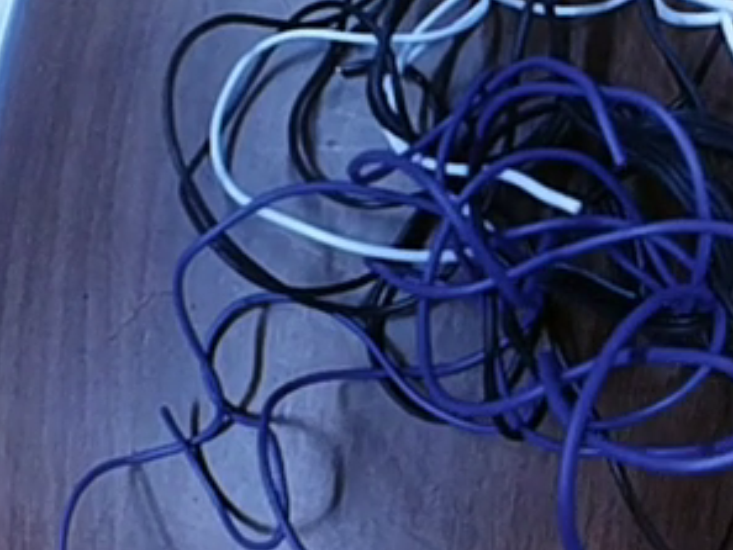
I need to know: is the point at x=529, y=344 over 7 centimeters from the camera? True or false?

True

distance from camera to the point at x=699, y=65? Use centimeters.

15.6 centimeters

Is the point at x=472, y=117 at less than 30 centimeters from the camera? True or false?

True

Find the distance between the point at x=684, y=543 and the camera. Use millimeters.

150 millimeters

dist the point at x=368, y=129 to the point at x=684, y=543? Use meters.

0.107 meters

